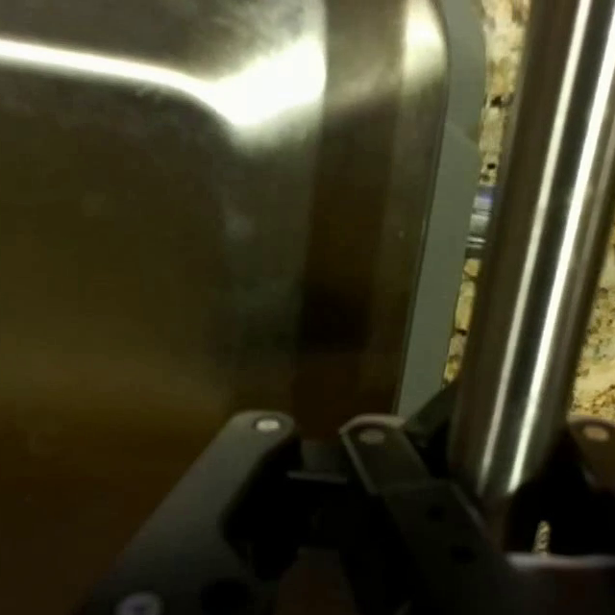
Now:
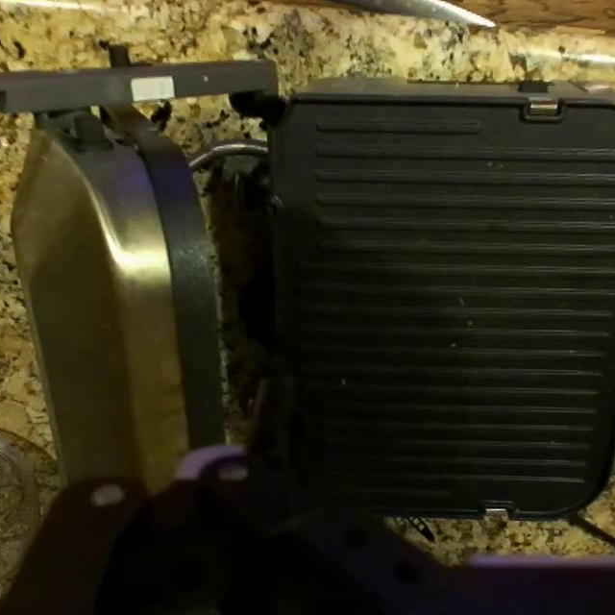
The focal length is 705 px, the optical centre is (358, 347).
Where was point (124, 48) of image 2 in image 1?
out of view
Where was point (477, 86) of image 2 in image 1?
out of view
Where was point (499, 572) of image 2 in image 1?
on the gripper
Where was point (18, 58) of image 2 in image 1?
out of view
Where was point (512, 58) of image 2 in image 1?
out of view
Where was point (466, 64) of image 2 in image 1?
out of view
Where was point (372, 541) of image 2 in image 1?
on the gripper
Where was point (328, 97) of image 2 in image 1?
out of view
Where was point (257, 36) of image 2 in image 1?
out of view
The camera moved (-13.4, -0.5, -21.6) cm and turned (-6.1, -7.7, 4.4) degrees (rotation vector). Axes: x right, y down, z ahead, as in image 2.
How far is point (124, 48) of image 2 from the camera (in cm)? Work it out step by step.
Same point in image 1: out of view, so can't triangulate
Depth by eye ≈ 46.2 cm
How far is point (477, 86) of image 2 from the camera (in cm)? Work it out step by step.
Same point in image 1: out of view, so can't triangulate
Depth by eye ≈ 41.1 cm
